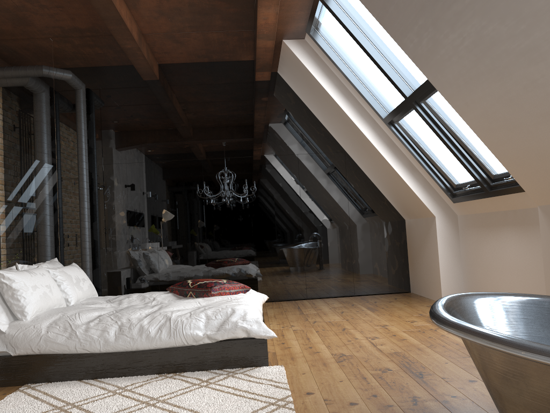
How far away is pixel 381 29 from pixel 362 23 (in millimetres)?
271

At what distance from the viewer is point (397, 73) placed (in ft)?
14.8

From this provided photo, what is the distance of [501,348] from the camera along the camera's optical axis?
1407 mm

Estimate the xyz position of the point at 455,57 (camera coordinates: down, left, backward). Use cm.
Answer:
(-98, -119, -313)

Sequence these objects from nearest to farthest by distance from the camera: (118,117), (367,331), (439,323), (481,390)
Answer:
(439,323), (481,390), (367,331), (118,117)

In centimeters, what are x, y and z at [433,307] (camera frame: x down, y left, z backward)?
(39, -62, -185)

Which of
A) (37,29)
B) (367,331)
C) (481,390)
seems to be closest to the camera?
(481,390)

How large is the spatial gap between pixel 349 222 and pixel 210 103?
100 inches

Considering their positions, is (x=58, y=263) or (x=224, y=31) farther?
(x=224, y=31)

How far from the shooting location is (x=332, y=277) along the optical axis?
6.55 m

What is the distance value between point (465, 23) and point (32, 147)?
14.0ft

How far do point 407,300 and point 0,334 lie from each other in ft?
14.4

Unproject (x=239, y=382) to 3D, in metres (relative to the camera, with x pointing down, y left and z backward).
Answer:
(1.09, 0.22, -2.95)

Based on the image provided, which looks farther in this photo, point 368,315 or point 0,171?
point 368,315

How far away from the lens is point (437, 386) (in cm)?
268

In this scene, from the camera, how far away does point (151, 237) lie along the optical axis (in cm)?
646

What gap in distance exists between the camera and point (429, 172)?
5319mm

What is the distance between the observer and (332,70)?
560 centimetres

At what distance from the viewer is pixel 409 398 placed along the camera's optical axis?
99.2 inches

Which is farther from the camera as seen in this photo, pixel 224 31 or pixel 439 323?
pixel 224 31

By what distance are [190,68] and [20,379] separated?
15.3 ft

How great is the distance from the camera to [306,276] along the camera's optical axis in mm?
6533

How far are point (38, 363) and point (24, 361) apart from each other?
0.09 metres
